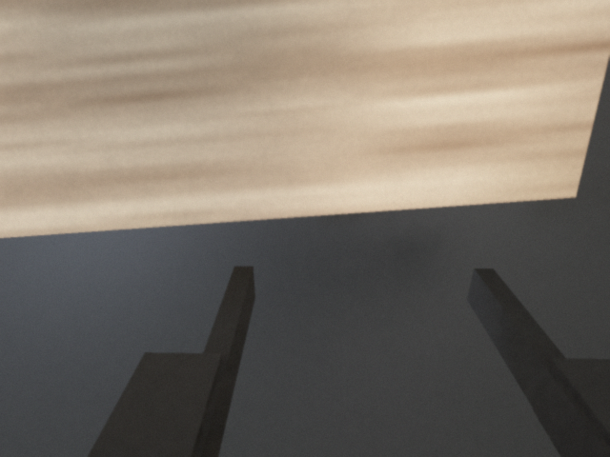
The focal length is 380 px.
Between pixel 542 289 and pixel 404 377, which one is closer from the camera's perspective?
pixel 542 289

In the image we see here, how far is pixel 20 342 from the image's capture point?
17.0 cm

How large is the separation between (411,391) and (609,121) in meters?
0.135

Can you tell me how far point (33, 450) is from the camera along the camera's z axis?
0.666 feet

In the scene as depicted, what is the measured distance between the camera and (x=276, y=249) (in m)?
0.147

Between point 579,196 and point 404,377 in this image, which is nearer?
point 579,196

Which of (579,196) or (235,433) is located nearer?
(579,196)

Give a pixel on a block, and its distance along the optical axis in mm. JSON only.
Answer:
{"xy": [289, 108], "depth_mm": 67}

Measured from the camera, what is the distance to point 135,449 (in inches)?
2.26

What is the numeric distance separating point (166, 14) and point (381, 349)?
15.0 centimetres

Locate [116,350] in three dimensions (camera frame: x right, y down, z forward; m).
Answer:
(-0.085, 0.055, 0.171)

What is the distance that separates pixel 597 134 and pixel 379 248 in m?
0.081

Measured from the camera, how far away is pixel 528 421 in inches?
7.32

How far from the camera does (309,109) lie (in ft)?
0.220

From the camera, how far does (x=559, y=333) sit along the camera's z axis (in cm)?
16.2

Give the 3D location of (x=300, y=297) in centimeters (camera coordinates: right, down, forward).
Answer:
(-0.2, 2.9, 15.6)

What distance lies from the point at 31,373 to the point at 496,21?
223mm

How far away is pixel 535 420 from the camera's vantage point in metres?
0.186
